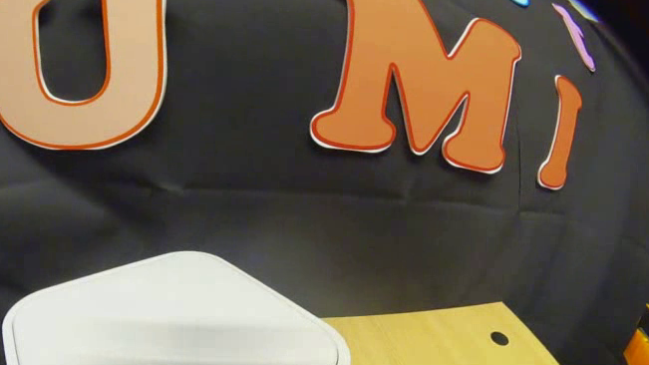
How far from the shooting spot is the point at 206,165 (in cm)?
38.4

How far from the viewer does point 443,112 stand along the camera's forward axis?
1.449 ft

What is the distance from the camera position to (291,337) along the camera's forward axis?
8.07 inches

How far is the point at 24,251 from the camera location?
0.33 m

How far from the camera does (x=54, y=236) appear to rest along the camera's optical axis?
0.35 m

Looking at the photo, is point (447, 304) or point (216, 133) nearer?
point (216, 133)

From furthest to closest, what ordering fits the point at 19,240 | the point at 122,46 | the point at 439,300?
the point at 439,300 → the point at 19,240 → the point at 122,46

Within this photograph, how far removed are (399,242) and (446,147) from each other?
20.6cm

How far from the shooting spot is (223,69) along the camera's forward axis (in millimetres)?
339

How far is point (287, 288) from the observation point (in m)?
0.54

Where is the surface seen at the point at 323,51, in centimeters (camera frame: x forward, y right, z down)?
(36.4, 1.2, -18.1)

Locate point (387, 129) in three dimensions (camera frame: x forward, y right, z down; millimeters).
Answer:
(429, 89, -84)

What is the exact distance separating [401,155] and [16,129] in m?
0.54

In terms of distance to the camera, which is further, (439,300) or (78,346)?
(439,300)

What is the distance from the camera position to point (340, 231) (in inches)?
19.69

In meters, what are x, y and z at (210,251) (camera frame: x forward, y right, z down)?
(0.449, -0.171, 0.118)

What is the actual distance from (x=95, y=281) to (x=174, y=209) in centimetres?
20.1

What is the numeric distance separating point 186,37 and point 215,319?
335 millimetres

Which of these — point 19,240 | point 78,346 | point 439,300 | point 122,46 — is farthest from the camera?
point 439,300

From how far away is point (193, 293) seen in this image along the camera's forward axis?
23.7 centimetres

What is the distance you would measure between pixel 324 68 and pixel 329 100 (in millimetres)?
46

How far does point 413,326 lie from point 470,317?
20.0 centimetres

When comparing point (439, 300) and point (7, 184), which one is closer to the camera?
point (7, 184)
